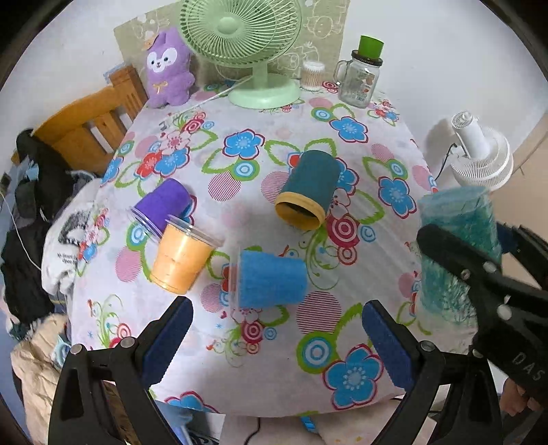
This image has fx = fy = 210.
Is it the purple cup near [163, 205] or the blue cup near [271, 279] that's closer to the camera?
The blue cup.

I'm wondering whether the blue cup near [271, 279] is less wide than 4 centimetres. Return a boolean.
False

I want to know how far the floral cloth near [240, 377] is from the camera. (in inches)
Approximately 8.7 inches.

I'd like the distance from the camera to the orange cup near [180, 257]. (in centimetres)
Approximately 22.0 centimetres.

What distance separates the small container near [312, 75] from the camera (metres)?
Approximately 0.395 metres.

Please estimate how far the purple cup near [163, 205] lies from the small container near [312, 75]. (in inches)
Approximately 17.8 inches.

